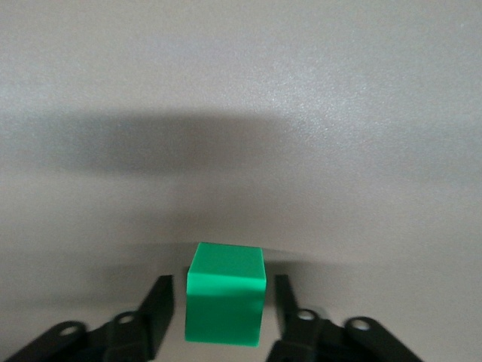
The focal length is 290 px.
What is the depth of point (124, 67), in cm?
13.8
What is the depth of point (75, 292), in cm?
16.3
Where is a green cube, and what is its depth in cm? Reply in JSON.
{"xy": [227, 275], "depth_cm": 12.8}
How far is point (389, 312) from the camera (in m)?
0.164
